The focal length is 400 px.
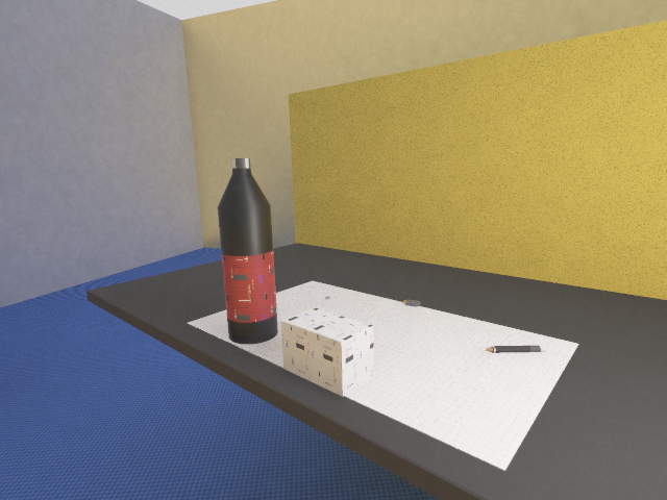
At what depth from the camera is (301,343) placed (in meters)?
0.554

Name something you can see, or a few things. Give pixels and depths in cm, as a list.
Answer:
- bottle (247, 258): 64.8 cm
- box (328, 349): 51.9 cm
- pencil (516, 349): 62.1 cm

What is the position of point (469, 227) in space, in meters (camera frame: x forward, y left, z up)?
(1.091, -0.374, 0.062)

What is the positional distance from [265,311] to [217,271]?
53.8 centimetres

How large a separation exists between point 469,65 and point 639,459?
0.922 m

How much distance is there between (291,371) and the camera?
582 mm

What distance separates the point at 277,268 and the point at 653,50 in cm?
99.9

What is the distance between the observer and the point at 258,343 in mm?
683

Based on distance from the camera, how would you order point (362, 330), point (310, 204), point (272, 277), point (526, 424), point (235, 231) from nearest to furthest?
point (526, 424) → point (362, 330) → point (235, 231) → point (272, 277) → point (310, 204)

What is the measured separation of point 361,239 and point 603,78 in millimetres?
770

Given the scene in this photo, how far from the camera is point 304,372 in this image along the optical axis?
1.841 ft

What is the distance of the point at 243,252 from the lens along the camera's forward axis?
645 millimetres

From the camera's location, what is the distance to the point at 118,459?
1320 millimetres

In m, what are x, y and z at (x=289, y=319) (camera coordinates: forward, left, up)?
(0.579, 0.065, -0.101)

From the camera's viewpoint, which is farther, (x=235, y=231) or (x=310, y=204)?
(x=310, y=204)

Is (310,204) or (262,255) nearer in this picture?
(262,255)

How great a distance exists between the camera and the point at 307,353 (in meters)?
0.549

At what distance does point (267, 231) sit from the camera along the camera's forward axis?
663mm
